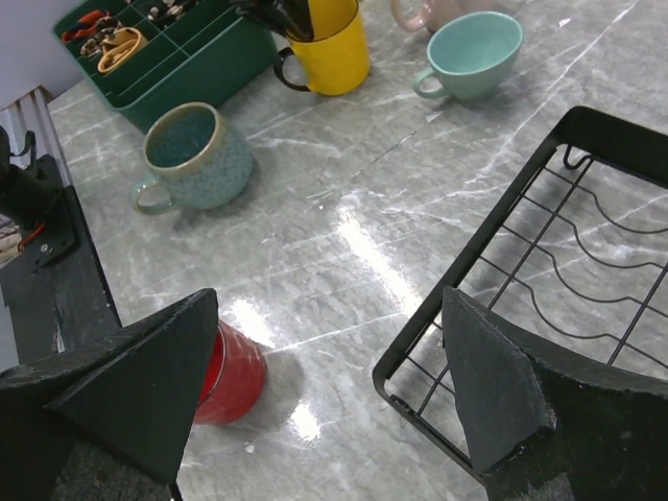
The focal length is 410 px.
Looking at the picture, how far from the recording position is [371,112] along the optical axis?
48.9 cm

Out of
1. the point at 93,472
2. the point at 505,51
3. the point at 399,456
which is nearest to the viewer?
the point at 93,472

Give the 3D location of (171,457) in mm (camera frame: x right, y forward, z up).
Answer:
(-46, 110, -57)

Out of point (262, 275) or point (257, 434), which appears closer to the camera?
point (257, 434)

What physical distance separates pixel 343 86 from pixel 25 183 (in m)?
0.420

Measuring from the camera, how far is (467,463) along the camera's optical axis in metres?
0.285

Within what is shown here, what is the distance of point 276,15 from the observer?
437mm

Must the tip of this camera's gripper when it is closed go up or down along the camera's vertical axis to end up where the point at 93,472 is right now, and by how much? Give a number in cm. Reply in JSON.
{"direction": "down", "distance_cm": 2.4}

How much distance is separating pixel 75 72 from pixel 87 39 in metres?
0.141

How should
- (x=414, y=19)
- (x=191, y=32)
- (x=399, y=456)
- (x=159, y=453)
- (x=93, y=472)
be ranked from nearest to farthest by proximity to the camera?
(x=93, y=472)
(x=159, y=453)
(x=399, y=456)
(x=414, y=19)
(x=191, y=32)

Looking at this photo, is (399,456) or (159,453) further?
(399,456)

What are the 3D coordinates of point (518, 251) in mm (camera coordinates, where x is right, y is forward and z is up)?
(160, 371, -2)

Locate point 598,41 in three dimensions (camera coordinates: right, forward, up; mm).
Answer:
(284, 448, 230)

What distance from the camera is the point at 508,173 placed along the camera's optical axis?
0.407 m

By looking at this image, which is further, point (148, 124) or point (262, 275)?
point (148, 124)

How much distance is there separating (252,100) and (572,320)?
461mm

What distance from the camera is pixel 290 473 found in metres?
0.341

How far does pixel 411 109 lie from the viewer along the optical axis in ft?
1.559

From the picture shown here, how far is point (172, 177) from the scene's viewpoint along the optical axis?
1.372 ft

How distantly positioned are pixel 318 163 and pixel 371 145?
6.3 cm

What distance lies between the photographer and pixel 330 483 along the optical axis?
329 mm

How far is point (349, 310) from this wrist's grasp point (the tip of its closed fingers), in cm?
24.3

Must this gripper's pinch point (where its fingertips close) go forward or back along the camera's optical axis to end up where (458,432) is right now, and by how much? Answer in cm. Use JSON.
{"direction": "forward", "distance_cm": 17.0}

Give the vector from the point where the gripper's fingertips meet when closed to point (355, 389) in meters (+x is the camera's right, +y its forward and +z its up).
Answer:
(0.017, 0.207, -0.104)

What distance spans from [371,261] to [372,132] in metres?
0.164

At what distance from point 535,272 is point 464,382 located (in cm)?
27.5

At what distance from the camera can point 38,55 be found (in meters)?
0.678
